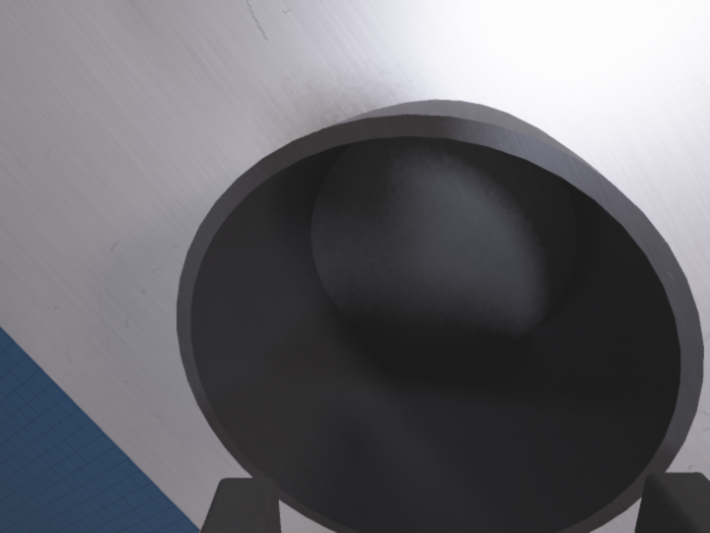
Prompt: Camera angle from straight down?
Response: About 27 degrees.

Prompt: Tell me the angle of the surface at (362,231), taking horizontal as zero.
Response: About 0 degrees.

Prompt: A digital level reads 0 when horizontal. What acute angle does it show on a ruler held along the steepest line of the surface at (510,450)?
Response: About 89 degrees.

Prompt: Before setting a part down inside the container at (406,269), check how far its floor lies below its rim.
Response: About 92 mm.

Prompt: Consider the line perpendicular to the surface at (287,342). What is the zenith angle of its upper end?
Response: About 88 degrees.

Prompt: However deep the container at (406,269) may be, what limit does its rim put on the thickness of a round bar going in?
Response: About 115 mm.

